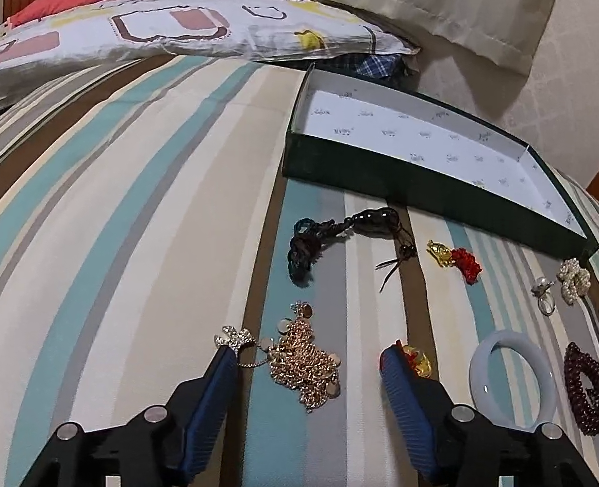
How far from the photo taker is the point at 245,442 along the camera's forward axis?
4.07 inches

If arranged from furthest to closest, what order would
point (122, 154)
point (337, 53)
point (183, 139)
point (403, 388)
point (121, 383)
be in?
point (337, 53) > point (183, 139) > point (122, 154) > point (121, 383) > point (403, 388)

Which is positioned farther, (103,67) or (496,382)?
(103,67)

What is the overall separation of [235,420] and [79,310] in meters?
0.091

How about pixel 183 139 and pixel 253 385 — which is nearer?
pixel 253 385

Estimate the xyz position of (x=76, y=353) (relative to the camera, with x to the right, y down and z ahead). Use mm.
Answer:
(-101, 46, 110)

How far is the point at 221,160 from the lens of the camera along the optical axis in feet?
0.735

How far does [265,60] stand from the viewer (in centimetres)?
63.2

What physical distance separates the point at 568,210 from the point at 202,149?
1.299 ft

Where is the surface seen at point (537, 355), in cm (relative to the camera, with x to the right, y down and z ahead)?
(15.2, 6.8, 15.1)

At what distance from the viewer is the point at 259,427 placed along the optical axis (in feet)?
0.356

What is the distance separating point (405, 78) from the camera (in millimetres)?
1004

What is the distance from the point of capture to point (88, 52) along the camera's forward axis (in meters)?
0.382

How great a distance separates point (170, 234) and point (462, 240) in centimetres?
20.0

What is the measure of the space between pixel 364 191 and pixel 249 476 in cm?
19.4

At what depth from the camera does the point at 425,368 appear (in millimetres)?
135

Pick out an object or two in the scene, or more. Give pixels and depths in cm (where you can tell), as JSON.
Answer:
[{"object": "black cord pendant", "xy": [375, 221]}, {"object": "gold chain necklace", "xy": [305, 369]}, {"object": "red-gold charm", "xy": [457, 258], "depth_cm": 19.3}, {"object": "patterned quilt", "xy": [130, 44], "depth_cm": 43.1}, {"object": "green box", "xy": [414, 182], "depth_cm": 21.4}]

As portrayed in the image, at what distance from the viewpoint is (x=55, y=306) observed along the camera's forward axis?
0.122 metres
